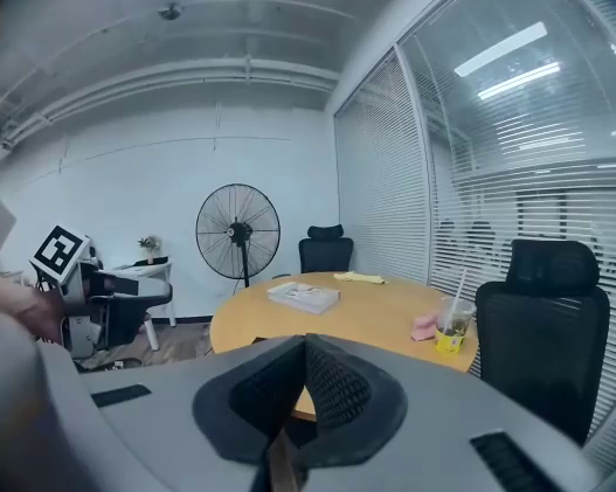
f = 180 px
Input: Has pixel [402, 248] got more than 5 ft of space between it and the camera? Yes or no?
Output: no
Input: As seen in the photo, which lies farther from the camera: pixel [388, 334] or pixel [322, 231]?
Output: pixel [322, 231]
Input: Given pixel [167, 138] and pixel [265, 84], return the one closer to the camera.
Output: pixel [167, 138]
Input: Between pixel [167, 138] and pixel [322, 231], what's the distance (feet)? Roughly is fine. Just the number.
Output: 7
